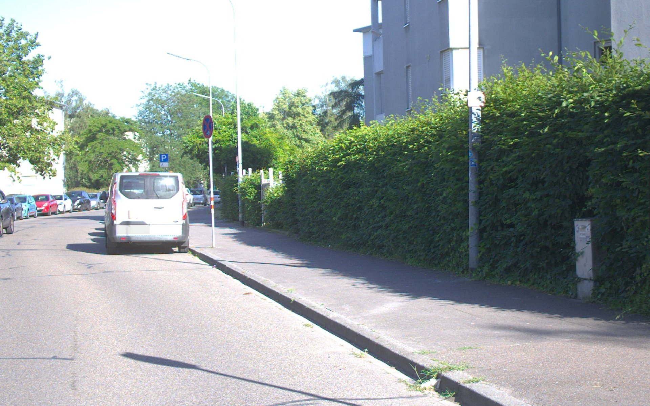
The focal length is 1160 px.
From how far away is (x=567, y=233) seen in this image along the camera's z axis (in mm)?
13924

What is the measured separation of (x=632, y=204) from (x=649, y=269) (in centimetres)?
67

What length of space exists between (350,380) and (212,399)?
1280 millimetres

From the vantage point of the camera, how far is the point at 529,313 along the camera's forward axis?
39.5ft

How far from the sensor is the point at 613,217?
12348 mm

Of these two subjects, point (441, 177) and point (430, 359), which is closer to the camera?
point (430, 359)

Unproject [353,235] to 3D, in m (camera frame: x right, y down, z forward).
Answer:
(0.66, 0.78, 24.79)

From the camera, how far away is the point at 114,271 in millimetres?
21746

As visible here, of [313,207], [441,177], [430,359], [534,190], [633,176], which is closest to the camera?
[430,359]

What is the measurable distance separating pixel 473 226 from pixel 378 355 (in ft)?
20.9

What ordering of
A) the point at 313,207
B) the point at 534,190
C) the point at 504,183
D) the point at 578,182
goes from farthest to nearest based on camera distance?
1. the point at 313,207
2. the point at 504,183
3. the point at 534,190
4. the point at 578,182

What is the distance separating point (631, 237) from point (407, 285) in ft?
14.1

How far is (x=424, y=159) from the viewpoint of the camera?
63.5ft

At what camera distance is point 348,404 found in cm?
817

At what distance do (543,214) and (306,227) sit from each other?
17.7 metres

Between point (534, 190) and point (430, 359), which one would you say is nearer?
point (430, 359)

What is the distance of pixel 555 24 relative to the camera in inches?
1312

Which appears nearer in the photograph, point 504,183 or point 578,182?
point 578,182

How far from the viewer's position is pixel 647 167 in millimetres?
11329

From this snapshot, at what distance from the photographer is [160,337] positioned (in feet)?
38.8

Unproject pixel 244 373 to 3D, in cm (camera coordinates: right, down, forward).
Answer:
(-65, 142, 951)

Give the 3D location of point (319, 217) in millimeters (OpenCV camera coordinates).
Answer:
(-84, 448, 28437)

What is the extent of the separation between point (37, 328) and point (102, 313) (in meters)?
1.58
